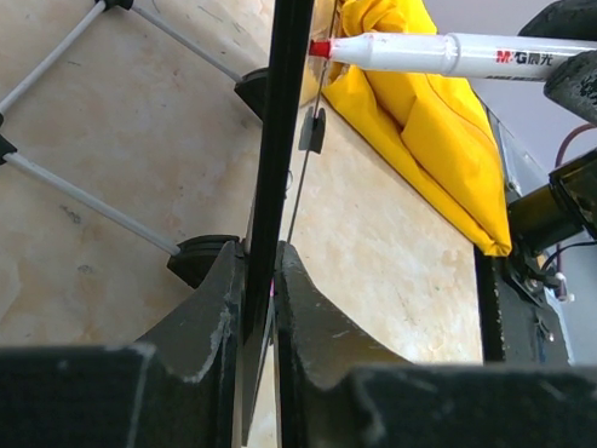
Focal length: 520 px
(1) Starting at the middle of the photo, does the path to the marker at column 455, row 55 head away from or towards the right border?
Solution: towards
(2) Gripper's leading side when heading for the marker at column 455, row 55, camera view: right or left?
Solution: right
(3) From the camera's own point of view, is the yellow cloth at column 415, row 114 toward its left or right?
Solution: right
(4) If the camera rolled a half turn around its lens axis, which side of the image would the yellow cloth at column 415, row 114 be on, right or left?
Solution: left
